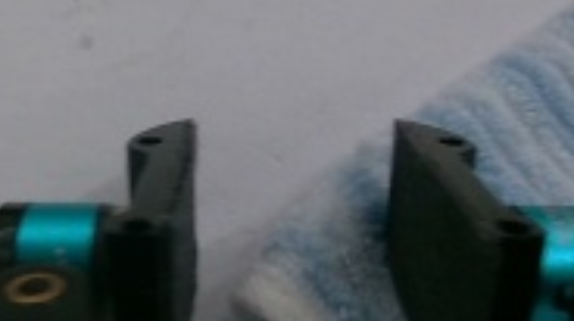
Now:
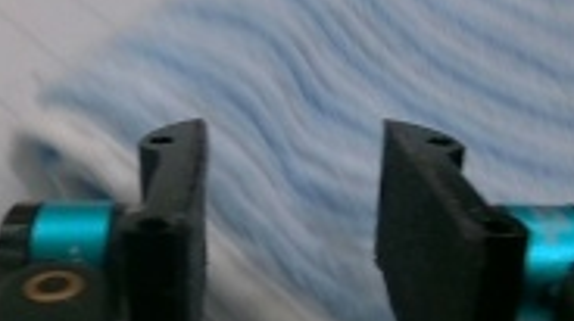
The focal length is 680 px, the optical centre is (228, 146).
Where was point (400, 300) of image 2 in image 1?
on the gripper
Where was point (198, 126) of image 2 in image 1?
moved
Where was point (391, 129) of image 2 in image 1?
moved
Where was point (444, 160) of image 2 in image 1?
on the gripper
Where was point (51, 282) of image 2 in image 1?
on the gripper
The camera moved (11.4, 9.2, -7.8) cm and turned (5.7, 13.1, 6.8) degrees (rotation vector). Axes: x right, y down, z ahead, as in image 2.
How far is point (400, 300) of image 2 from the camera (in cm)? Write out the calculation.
Same point in image 1: it moves with the camera, so can't triangulate
Depth by eye ≈ 9.5 cm
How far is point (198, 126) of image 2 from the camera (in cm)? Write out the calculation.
Same point in image 1: it moved, so can't triangulate
Depth by eye ≈ 10.5 cm
